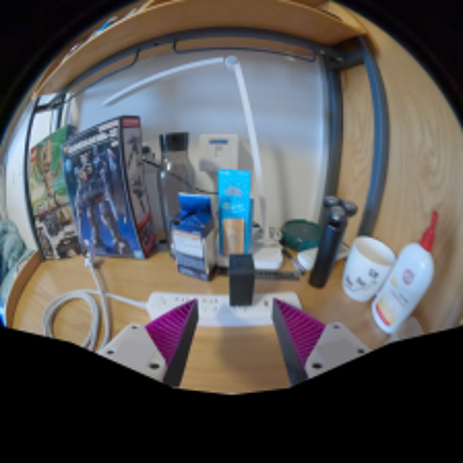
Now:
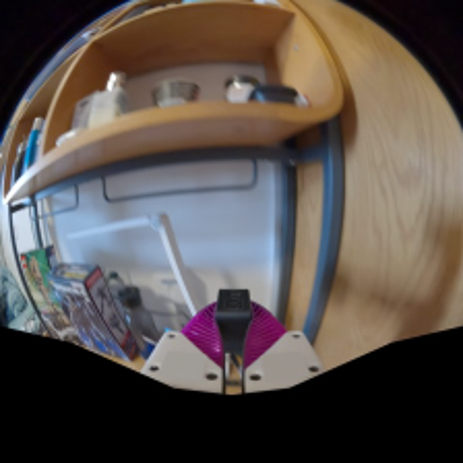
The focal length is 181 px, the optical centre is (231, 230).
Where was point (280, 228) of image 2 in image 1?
[329, 113]
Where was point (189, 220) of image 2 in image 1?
hidden
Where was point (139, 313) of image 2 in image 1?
[182, 159]
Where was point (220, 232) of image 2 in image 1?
[273, 107]
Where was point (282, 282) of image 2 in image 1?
[332, 166]
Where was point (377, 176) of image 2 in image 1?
out of view
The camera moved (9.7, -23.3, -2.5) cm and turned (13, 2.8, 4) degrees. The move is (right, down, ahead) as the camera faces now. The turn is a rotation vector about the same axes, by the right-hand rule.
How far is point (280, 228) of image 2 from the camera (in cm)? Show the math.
In image 1: (329, 113)
Lens distortion: too large to triangulate
Depth: about 44.5 cm
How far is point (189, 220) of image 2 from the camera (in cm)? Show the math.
In image 1: hidden, so can't triangulate
Depth: about 44.6 cm
